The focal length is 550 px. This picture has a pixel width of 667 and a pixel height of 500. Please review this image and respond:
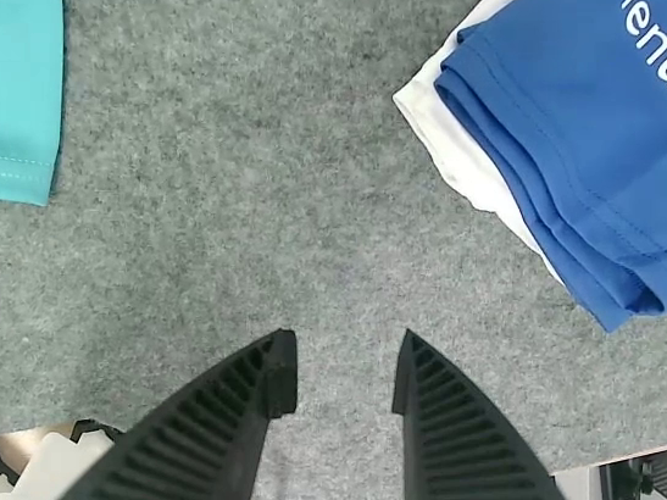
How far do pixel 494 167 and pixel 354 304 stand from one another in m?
0.091

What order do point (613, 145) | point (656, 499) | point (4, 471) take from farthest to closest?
point (656, 499), point (4, 471), point (613, 145)

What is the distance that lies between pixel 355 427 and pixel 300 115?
0.516ft

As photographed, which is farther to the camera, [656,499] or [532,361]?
[656,499]

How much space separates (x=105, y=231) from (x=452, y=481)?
19.8cm

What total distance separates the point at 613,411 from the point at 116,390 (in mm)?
264

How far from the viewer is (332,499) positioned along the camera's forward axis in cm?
28.7

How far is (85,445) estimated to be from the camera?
255 mm

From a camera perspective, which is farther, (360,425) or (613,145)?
(360,425)

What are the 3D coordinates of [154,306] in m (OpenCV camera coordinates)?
(-0.082, 0.026, 0.251)

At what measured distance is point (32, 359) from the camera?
0.806 ft

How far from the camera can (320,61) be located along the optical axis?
0.786 ft

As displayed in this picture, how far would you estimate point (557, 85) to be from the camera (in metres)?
0.221

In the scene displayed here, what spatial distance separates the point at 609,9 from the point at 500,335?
157 mm

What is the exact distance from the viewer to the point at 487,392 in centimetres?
29.2

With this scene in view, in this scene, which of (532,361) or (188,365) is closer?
(188,365)

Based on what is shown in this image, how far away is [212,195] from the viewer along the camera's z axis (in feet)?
0.802

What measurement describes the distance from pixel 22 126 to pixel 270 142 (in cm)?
10.0

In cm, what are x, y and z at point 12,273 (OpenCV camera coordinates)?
(-13.8, 1.0, 23.8)

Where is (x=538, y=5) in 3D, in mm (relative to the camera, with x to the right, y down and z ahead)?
(79, -95, 215)

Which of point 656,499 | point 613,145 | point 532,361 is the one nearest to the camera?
point 613,145

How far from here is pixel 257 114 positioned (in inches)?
9.45

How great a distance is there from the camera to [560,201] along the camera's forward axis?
0.227 meters
